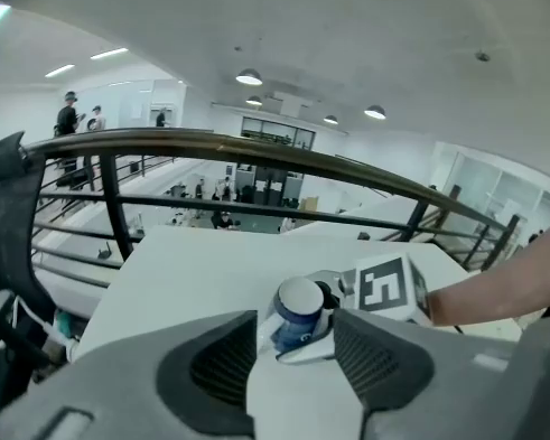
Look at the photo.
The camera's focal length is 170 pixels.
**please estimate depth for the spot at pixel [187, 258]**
373 mm

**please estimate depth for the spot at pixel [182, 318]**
244 mm

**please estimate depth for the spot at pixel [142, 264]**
323 mm

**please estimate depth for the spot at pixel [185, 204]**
599 mm

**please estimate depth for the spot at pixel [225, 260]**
392 mm

